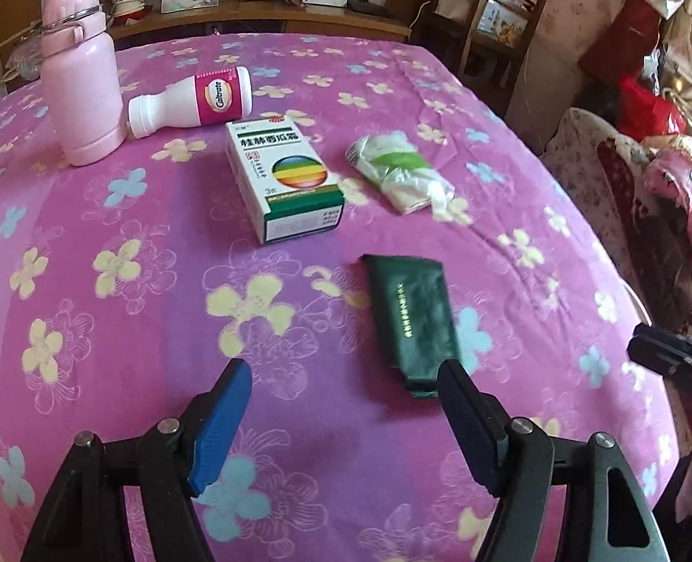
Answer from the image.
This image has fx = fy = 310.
Q: The spot at pixel (536, 61) farther than the spot at pixel (375, 293) by? (in inches)
A: 34.9
Q: Compute the depth of the spot at pixel (408, 77) in camera coordinates. (in inches)
A: 16.2
Q: Along the viewing direction, how far away is the spot at pixel (197, 339)? (in inches)
A: 5.6
